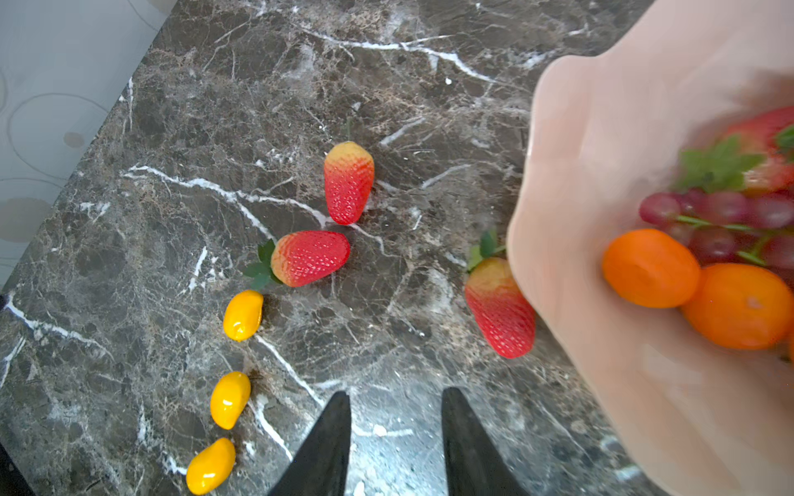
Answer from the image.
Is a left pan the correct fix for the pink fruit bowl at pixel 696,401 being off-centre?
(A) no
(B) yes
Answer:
A
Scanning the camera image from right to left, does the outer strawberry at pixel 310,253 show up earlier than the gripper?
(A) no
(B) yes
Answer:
A
